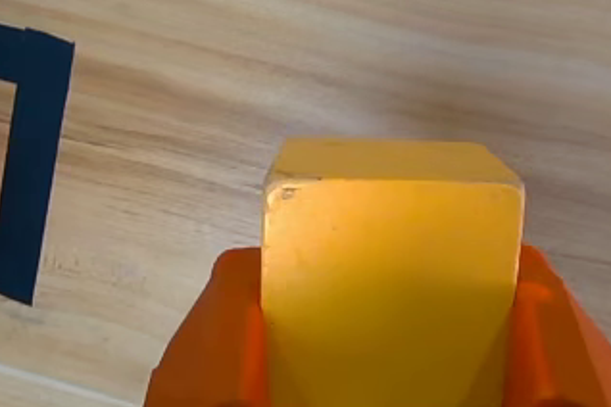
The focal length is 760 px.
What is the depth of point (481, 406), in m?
0.129
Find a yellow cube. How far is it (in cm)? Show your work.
Position in the image: (392, 239)
Opposite edges: (261, 273), (514, 282)
Size in the image = sqrt((514 - 261)^2 + (282 - 273)^2) = 253 px
Actual size ≈ 4.1 cm
Distance from the camera = focal length * actual size / size in the image = 760 * 4.1 / 253 = 12.3 cm
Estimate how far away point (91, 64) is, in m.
0.272
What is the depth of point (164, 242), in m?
0.280
